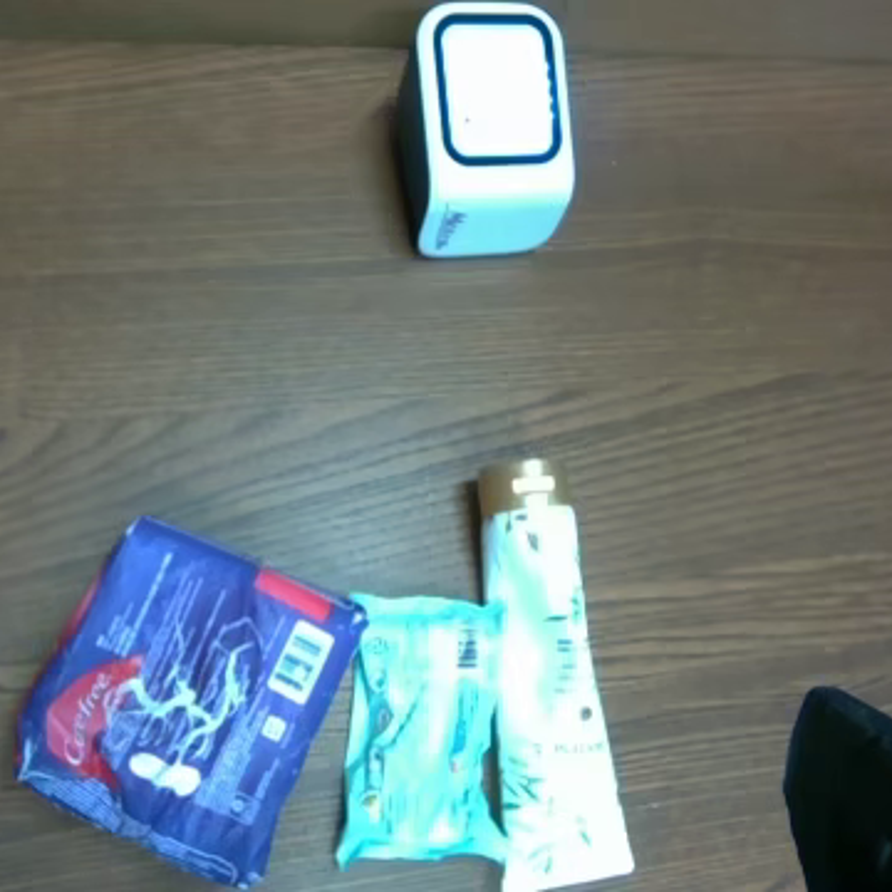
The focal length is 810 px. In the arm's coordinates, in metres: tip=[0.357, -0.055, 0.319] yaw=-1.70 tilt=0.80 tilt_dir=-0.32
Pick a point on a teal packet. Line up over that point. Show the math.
Teal packet: pixel (417, 816)
Spot straight below the gripper: (230, 724)
Error right in the image ≈ 0.092 m
Error up in the image ≈ -0.040 m
Image right, in the arm's axes = (cos(yaw), sin(yaw)) = (cos(-1.70), sin(-1.70)) = (-0.129, -0.992)
Image up, in the arm's axes = (-sin(yaw), cos(yaw)) = (0.992, -0.129)
Move = error right × image right + error up × image up = 0.092 × (-0.129, -0.992) + (-0.040) × (0.992, -0.129) = (-0.052, -0.086) m
Target = tip + move = (0.357, -0.055) + (-0.052, -0.086) = (0.305, -0.141) m
Distance to move = √((-0.052)² + (-0.086)²) = 0.100 m
Lined up already (within 0.02 m)? 0.100 ≥ 0.02, so no
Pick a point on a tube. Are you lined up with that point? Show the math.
Tube: pixel (556, 756)
Spot straight below the gripper: (230, 724)
Error right in the image ≈ 0.159 m
Error up in the image ≈ -0.014 m
Image right, in the arm's axes = (cos(yaw), sin(yaw)) = (cos(-1.70), sin(-1.70)) = (-0.129, -0.992)
Image up, in the arm's axes = (-sin(yaw), cos(yaw)) = (0.992, -0.129)
Move = error right × image right + error up × image up = 0.159 × (-0.129, -0.992) + (-0.014) × (0.992, -0.129) = (-0.034, -0.156) m
Target = tip + move = (0.357, -0.055) + (-0.034, -0.156) = (0.323, -0.211) m
Distance to move = √((-0.034)² + (-0.156)²) = 0.160 m
Lined up (within 0.02 m)? 0.160 ≥ 0.02, so no
